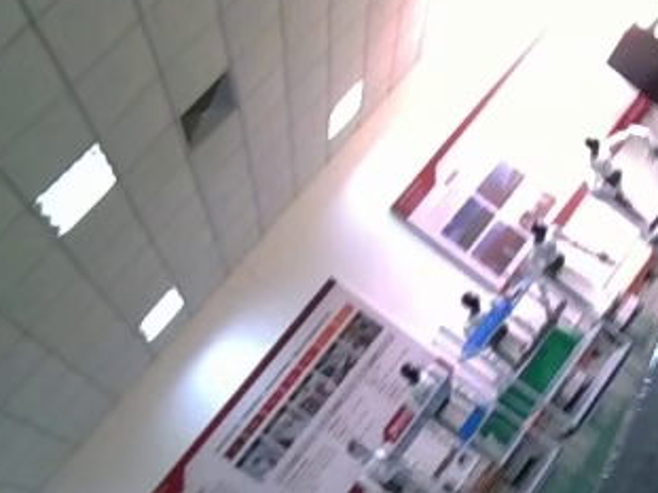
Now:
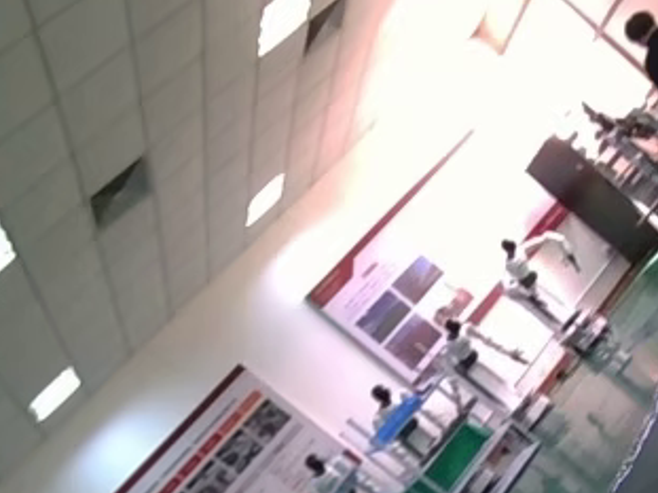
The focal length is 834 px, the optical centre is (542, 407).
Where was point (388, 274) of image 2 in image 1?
[470, 180]
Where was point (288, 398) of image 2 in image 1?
[380, 309]
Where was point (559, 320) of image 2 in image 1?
[646, 218]
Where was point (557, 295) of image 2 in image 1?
[643, 192]
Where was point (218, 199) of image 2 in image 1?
[301, 112]
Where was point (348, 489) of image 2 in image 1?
[443, 397]
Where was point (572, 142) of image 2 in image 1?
[654, 30]
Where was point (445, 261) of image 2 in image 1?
[525, 165]
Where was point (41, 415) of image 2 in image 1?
[150, 336]
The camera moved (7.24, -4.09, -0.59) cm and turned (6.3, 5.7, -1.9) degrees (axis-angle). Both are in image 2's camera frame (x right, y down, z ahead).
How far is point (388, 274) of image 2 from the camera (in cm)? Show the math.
Match in image 1: (470, 180)
Lens distortion: small
Corrected for the turn = (470, 180) rotated by (-6.3, -5.7, 1.9) degrees = (394, 270)
Parallax in x = 394 - 388 = 6 px, too small to triangulate
Estimated depth ≈ 938.7 cm
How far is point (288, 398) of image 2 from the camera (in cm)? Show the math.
Match in image 1: (380, 309)
Lens distortion: small
Corrected for the turn = (380, 309) rotated by (-6.3, -5.7, 1.9) degrees = (295, 393)
Parallax in x = 295 - 288 = 7 px, too small to triangulate
Estimated depth ≈ 870.8 cm
